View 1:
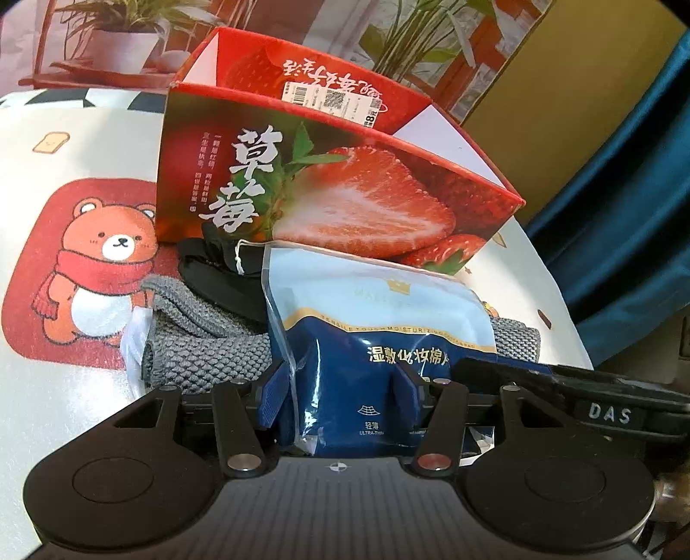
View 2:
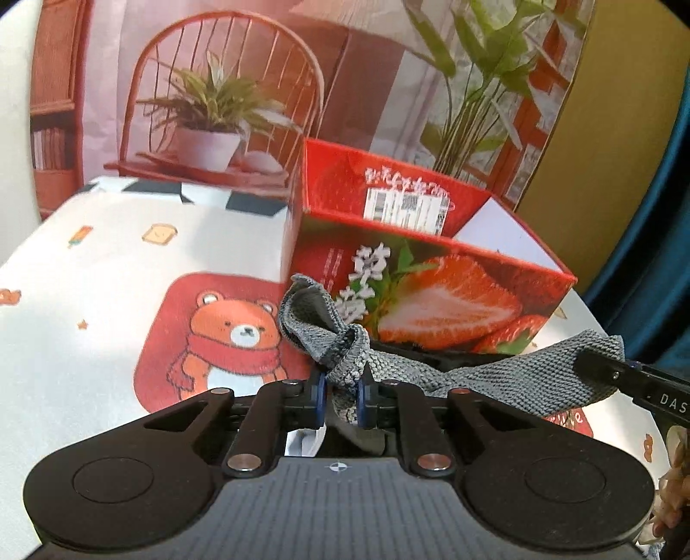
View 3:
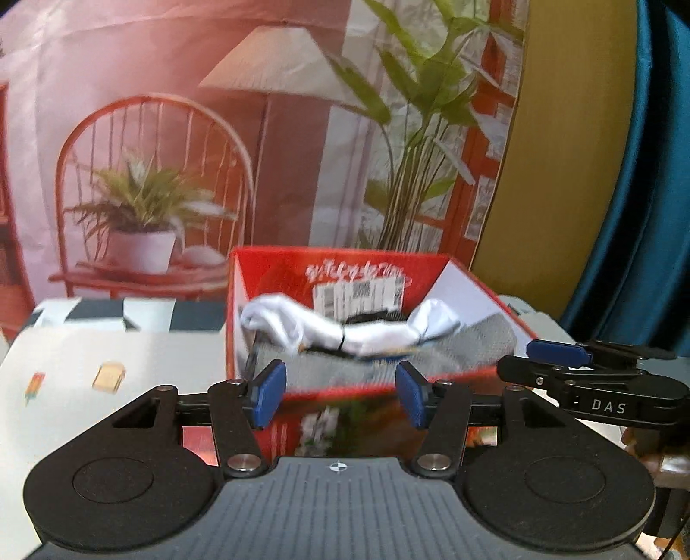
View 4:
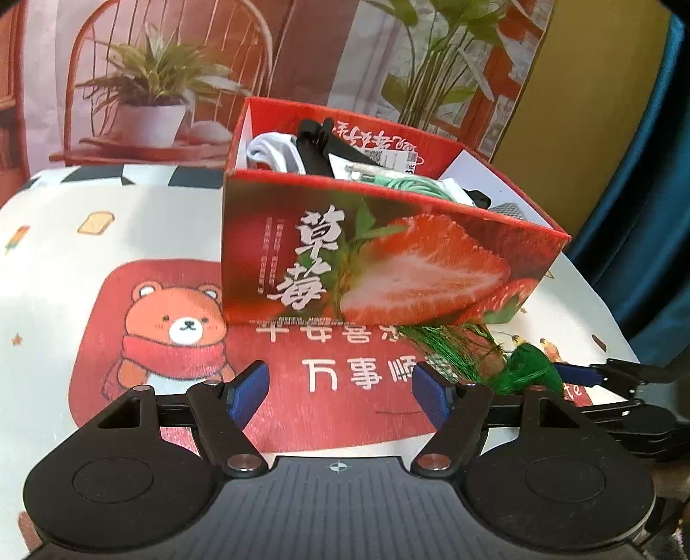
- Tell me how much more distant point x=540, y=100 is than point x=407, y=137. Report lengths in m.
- 0.130 meters
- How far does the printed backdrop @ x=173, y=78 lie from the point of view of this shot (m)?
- 0.405 meters
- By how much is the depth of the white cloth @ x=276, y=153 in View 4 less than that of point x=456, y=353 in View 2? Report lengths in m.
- 0.088 meters
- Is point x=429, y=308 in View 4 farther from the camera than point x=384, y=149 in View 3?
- No
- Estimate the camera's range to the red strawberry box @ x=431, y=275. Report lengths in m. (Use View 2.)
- 0.258 meters
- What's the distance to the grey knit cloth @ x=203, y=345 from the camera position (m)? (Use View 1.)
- 0.145 meters
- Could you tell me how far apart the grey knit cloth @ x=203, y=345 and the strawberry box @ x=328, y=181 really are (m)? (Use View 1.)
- 0.128 meters
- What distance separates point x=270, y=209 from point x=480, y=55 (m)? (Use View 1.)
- 0.584 meters
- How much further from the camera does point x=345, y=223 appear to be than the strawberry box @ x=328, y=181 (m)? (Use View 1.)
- 0.035 meters
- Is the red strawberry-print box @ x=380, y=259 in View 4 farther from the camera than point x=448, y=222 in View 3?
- No
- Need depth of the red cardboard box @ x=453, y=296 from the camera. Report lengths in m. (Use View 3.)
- 0.414 meters
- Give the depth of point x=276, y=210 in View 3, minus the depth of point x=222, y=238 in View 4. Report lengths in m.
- 0.367 meters
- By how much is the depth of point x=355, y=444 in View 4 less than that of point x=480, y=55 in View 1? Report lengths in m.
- 0.279 meters
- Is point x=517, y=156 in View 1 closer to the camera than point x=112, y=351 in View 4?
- No
